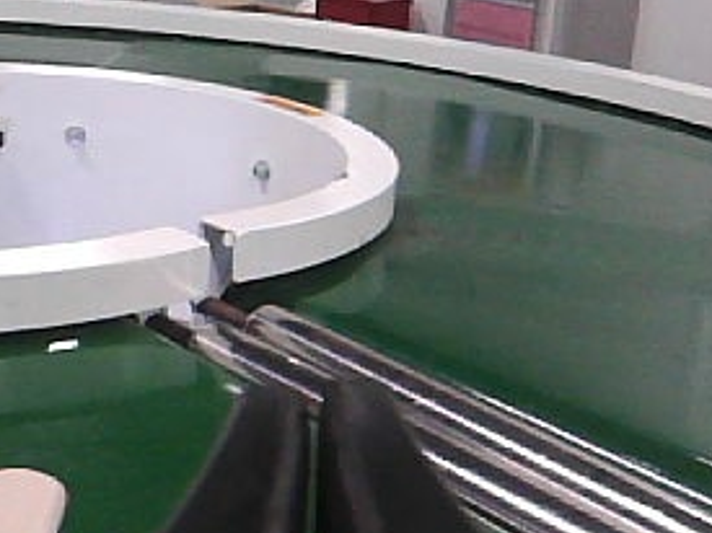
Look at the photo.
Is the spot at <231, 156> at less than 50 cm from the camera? Nope
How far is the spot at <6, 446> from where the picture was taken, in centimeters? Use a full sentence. In camera coordinates, the spot at <6, 446> has a depth of 56.1 cm.
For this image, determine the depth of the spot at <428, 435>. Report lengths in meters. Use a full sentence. The camera is separated from the spot at <428, 435> by 0.619 m.
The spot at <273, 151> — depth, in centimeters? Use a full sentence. Relative to the camera, the spot at <273, 151> sits at a depth of 111.3 cm.
